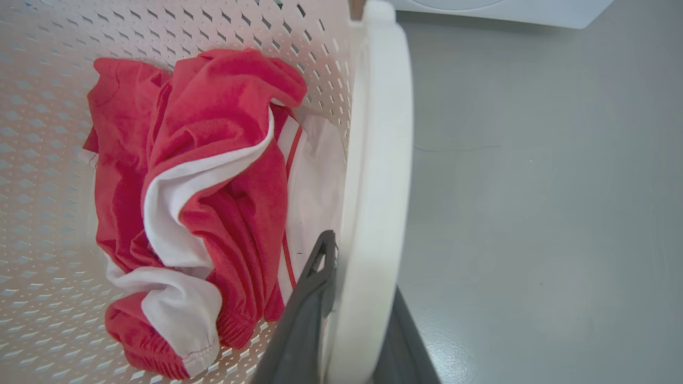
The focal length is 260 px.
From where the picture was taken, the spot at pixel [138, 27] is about 15 centimetres away.
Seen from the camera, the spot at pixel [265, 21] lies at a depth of 13 centimetres.
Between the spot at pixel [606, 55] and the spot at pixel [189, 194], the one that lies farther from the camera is the spot at pixel [606, 55].
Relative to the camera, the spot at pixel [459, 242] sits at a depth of 20 centimetres.
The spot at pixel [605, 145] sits 18 centimetres from the camera.
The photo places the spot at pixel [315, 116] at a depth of 17 centimetres.
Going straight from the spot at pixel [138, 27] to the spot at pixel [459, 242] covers 25 centimetres.
